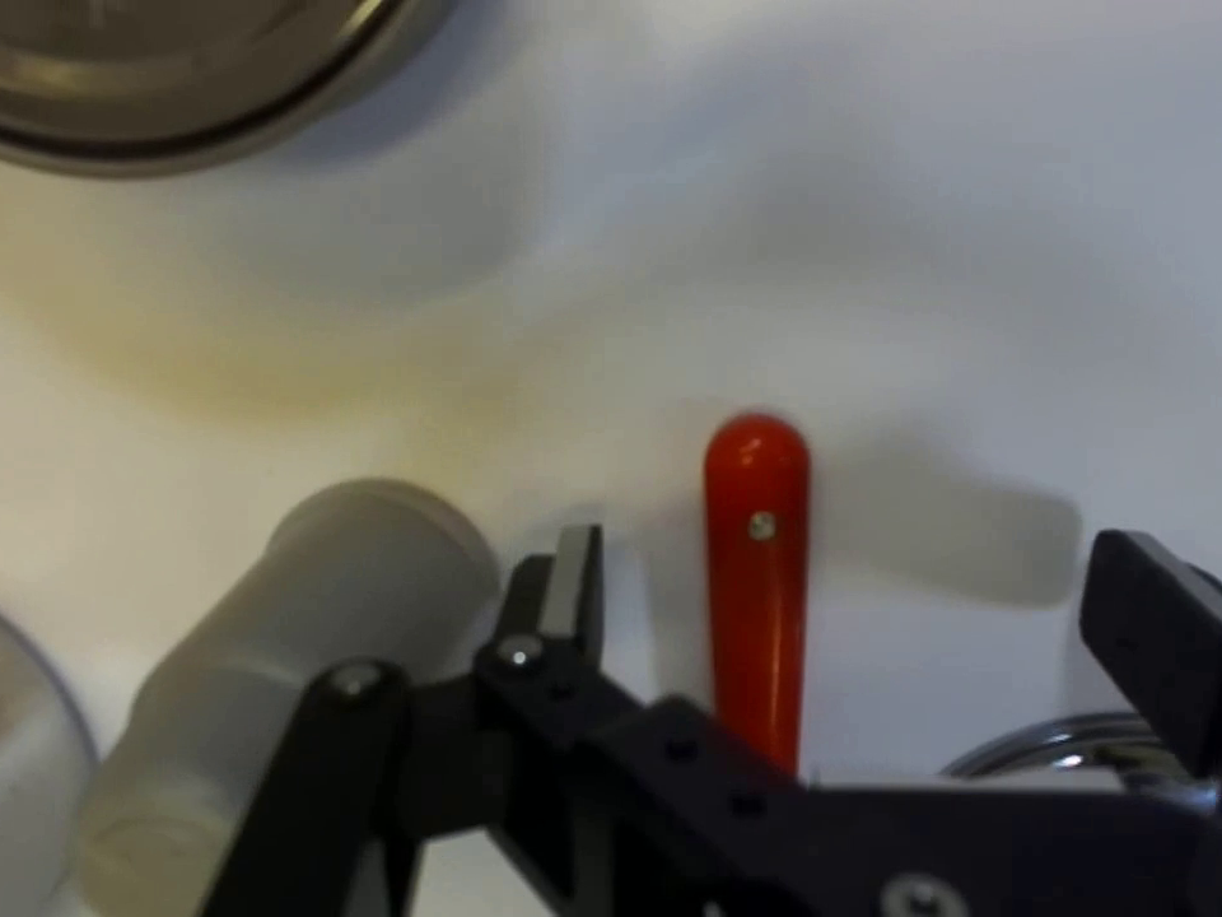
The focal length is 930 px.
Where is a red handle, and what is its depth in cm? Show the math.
Pixel: (759, 587)
Opposite edges: (708, 595), (806, 595)
Apparent span = 806 - 708 = 98 px
Real span: about 1.7 cm
Depth = focal length * real span / apparent span = 930 * 1.7 / 98 = 16.1 cm
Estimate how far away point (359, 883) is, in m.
0.081
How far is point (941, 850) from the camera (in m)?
0.080
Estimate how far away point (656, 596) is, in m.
0.177
